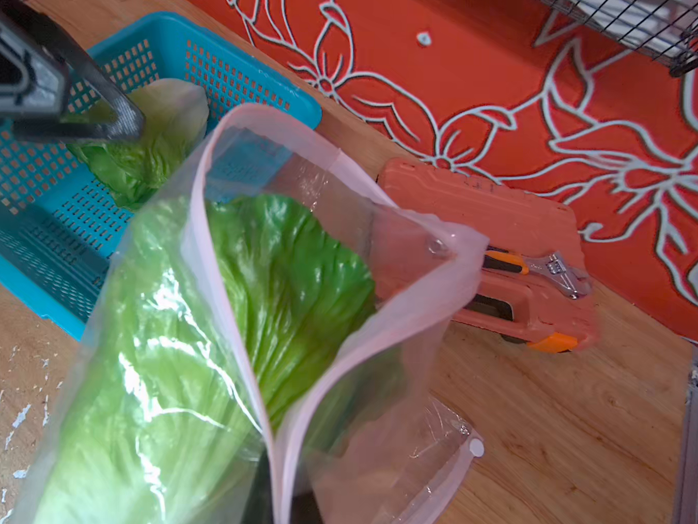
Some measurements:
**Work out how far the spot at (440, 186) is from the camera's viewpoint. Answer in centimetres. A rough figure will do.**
50 cm

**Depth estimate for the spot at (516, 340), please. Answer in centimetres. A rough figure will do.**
48 cm

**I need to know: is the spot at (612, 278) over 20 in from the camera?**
yep

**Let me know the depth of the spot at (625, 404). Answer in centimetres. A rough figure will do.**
50 cm

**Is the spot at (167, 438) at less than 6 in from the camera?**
yep

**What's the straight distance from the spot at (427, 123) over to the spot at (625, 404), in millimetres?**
430 mm

